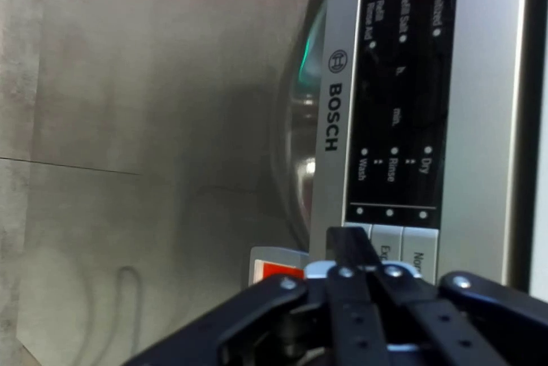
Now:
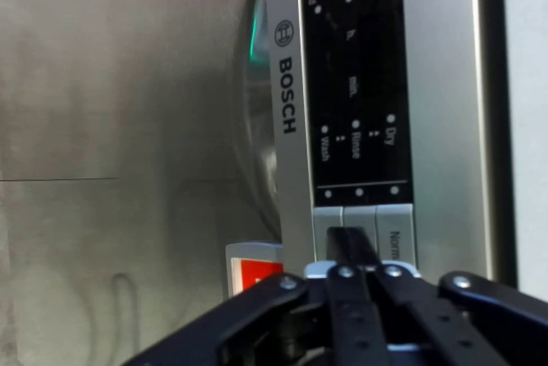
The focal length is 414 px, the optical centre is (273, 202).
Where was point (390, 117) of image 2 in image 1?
[427, 149]
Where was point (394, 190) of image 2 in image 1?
[422, 215]
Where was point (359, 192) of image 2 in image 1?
[389, 213]
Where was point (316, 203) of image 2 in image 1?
[346, 218]
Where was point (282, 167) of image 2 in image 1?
[318, 181]
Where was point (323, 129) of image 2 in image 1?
[363, 151]
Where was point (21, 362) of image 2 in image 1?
[18, 339]
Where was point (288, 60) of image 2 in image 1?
[339, 85]
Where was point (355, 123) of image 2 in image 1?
[394, 150]
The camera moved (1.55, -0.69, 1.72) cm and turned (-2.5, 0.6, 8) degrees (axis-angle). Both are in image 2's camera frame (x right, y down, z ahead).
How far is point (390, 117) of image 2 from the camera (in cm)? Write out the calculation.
Match in image 1: (427, 149)
Lens distortion: small
With the camera's turn undone = (427, 149) rotated by (2.5, -0.6, -8) degrees = (413, 110)
Disparity in x = 413 - 390 = 23 px
Pixels from centre = 413 - 273 = 140 px
Depth = (focal length · move right - pixels from centre · move ahead) / disparity = (414 · 1.55 - 140 · 1.72) / 23 = (641.7 - 240.8) / 23 = 400.9 / 23 = 17.4 cm
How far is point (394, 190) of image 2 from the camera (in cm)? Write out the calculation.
Match in image 1: (422, 215)
Lens distortion: small
With the camera's turn undone = (422, 215) rotated by (2.5, -0.6, -8) degrees = (416, 176)
Disparity in x = 416 - 394 = 22 px
Pixels from centre = 416 - 273 = 143 px
Depth = (focal length · move right - pixels from centre · move ahead) / disparity = (414 · 1.55 - 143 · 1.72) / 22 = (641.7 - 245.96) / 22 = 395.74 / 22 = 18.0 cm
